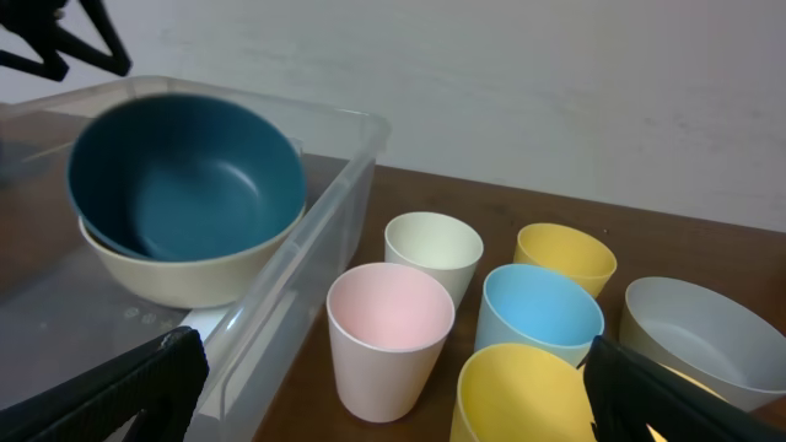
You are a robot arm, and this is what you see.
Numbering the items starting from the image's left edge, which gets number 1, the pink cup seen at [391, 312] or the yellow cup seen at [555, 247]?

The pink cup

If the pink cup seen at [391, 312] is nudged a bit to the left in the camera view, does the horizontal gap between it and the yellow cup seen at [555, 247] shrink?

No

